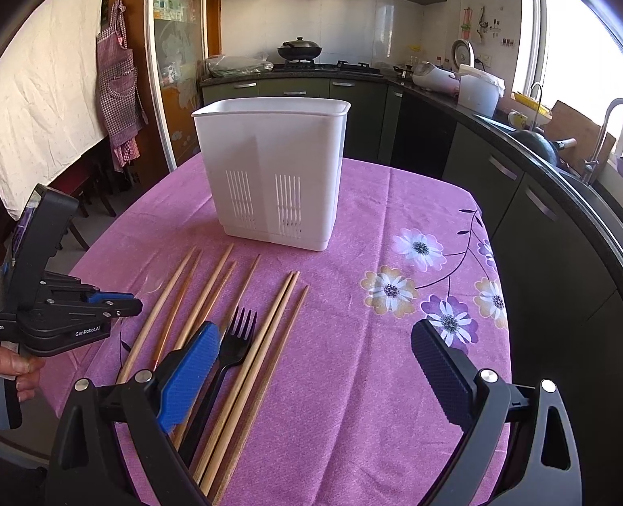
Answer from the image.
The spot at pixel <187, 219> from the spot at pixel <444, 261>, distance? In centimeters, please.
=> About 34.8 cm.
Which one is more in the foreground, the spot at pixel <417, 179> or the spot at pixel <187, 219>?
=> The spot at pixel <187, 219>.
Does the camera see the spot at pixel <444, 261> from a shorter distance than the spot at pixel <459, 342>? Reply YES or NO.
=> NO.
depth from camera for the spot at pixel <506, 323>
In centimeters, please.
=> About 21.0 cm.
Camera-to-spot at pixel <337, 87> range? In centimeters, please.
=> About 137.3 cm.
